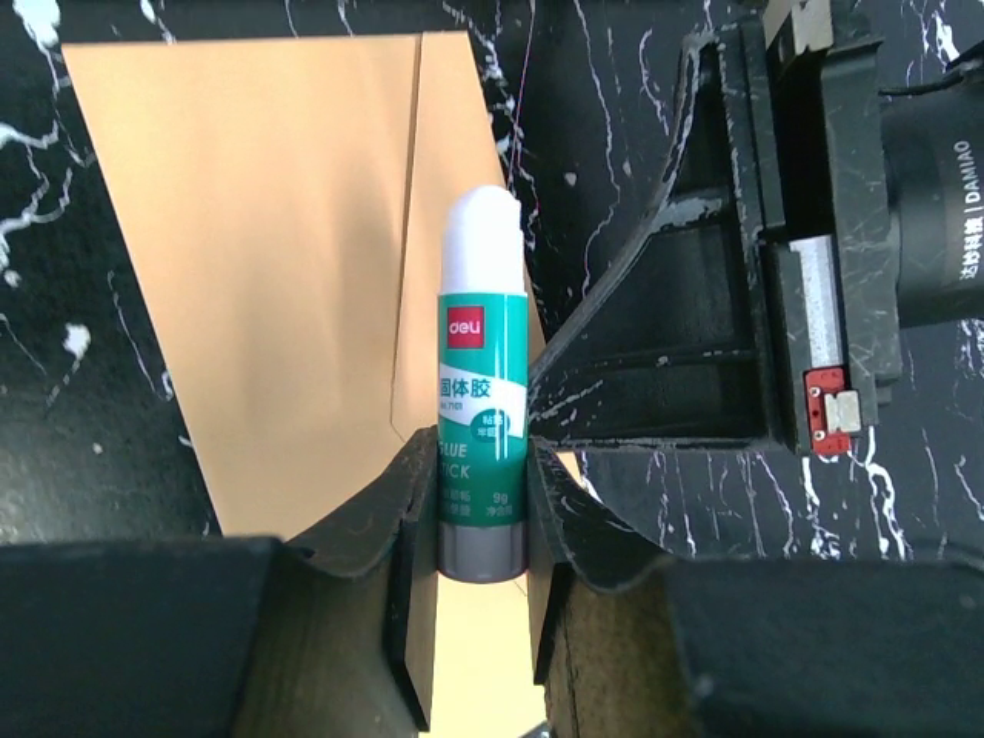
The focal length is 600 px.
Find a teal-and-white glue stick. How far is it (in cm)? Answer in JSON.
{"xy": [483, 326], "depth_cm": 12.1}
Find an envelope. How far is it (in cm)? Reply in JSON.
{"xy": [285, 176], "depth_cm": 16.2}
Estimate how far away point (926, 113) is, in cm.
13.2
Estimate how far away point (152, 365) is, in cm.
14.7
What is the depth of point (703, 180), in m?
0.146
